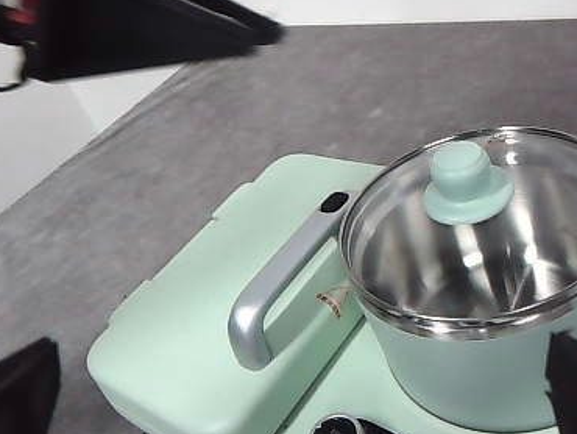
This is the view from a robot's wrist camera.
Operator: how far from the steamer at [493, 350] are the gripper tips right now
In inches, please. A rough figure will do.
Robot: 10 in.
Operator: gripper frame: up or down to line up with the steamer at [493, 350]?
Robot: Down.
